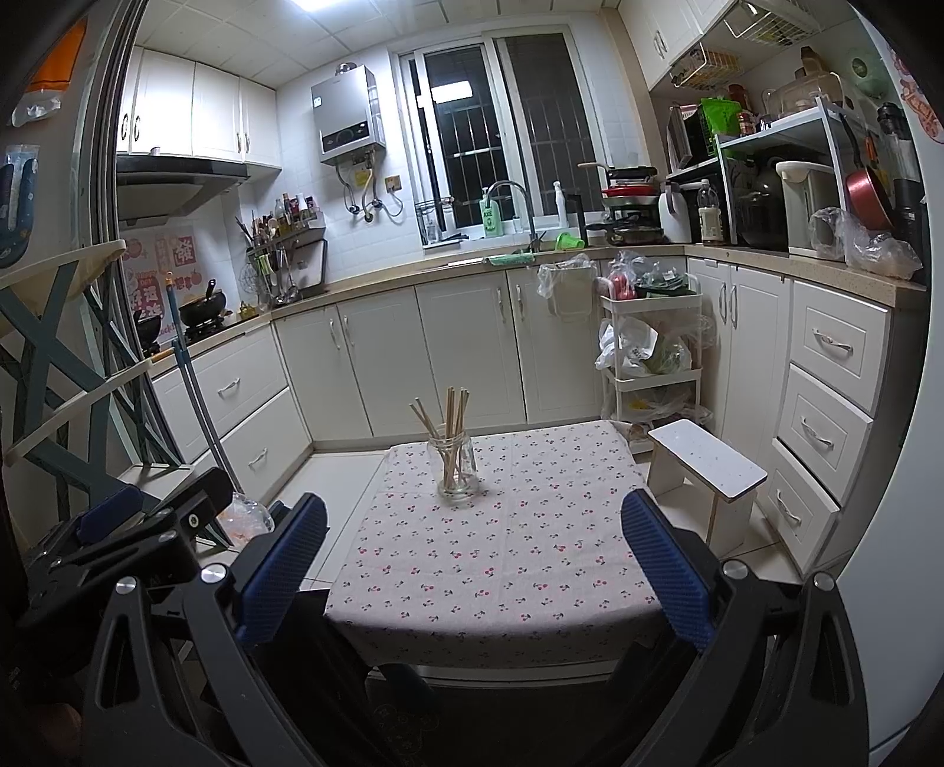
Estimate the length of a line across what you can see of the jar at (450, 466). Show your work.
Physical size: about 8.6 cm
Edges: (430, 471), (475, 462)
Apparent size = sqrt((475 - 430)^2 + (471 - 462)^2) = 46 px
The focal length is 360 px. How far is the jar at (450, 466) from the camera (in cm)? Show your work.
Depth = focal length * physical size / apparent size = 360 * 8.6 / 46 = 67.3 cm
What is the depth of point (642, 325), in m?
1.12
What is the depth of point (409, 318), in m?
1.48
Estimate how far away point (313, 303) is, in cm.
148.9
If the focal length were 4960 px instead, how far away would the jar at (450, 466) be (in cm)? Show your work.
Depth = focal length * physical size / apparent size = 4960 * 8.6 / 46 = 927.3 cm
